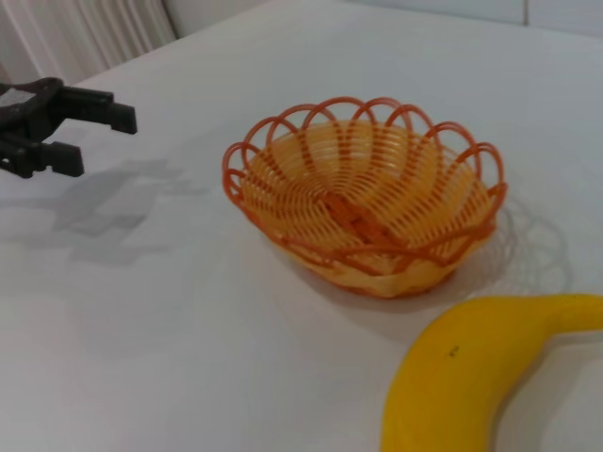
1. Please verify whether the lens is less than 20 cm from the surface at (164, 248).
No
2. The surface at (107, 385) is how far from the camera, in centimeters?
27.7
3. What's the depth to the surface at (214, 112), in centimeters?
52.7
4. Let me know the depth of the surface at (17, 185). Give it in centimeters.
50.3
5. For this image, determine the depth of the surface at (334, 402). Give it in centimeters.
23.5
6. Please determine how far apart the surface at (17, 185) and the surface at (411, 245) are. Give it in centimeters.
37.4
